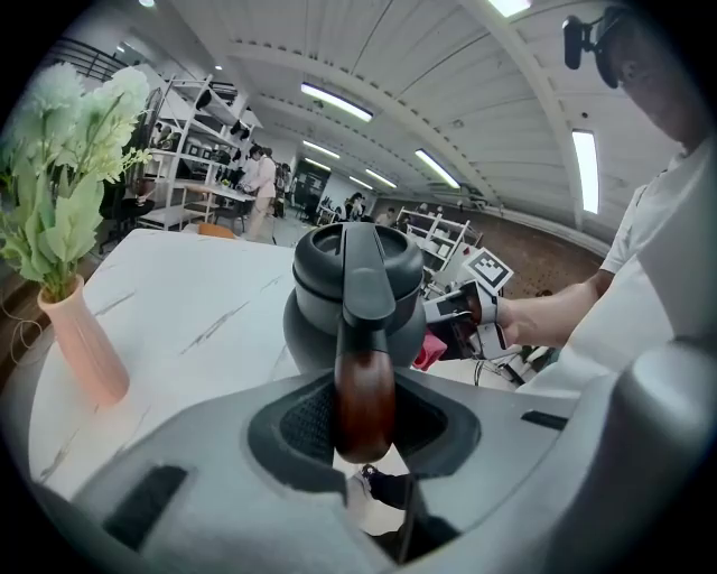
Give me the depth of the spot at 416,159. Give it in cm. 350.6 centimetres
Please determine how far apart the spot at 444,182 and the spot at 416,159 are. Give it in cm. 99.1 centimetres
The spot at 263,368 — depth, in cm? 21.3 centimetres
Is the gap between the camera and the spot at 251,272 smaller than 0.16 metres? no
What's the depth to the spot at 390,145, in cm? 335.2 centimetres
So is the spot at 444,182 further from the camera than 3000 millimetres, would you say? yes
